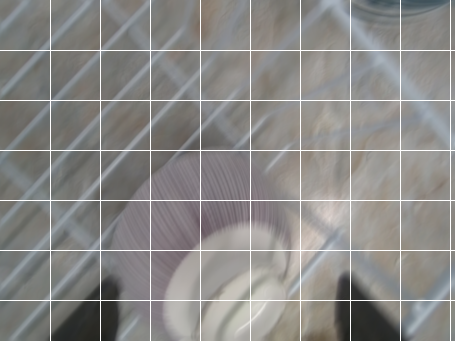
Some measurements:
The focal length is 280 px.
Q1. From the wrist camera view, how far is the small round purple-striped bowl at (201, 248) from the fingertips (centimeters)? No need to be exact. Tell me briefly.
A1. About 4 cm from the small round purple-striped bowl at (201, 248).

